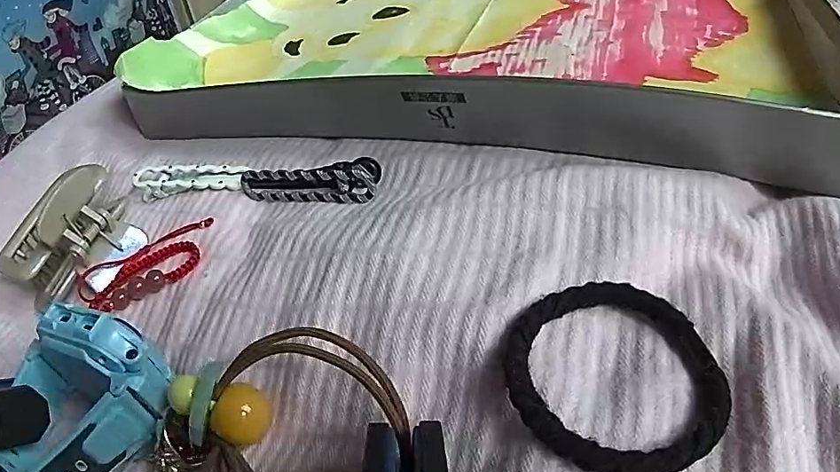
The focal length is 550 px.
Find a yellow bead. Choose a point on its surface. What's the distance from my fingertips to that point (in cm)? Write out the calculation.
Where the fingertips would meet: at (397, 451), depth ≈ 12.9 cm
Yellow bead: at (244, 413), depth ≈ 14.1 cm
Ahead = object depth - fingertip depth = 14.1 - 12.9 = 1.2 cm
Right of the fingertips ≈ -4.1 cm
Down from the fingertips ≈ -0.6 cm
Total distance = √(ahead² + right² + down²) = √(1.2² + (-4.1)² + (-0.6)²) = 4.3 cm
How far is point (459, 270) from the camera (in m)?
0.148
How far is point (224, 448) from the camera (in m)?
0.140
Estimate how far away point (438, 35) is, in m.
0.266
